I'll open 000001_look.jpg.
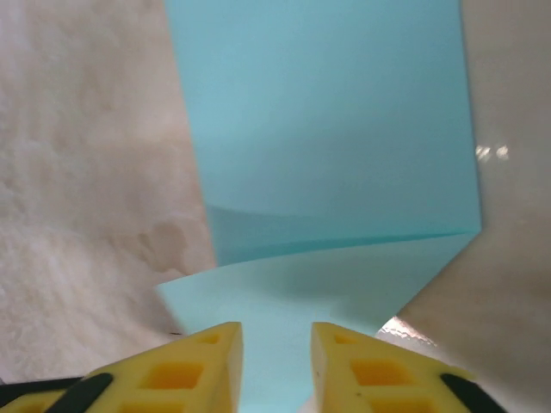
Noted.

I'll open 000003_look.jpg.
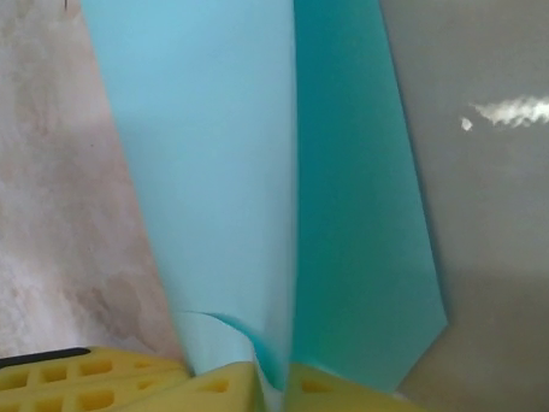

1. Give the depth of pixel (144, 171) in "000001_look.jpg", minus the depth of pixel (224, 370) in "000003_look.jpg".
7.6 centimetres.
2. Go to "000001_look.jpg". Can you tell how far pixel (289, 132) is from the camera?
10.8 centimetres.
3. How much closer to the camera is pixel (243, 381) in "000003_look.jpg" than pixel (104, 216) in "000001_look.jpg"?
11.3 centimetres.
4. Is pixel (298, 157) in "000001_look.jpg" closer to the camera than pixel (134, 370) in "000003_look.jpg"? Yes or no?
Yes.
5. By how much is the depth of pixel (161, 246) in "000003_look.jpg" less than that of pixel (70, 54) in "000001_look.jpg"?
3.6 centimetres.
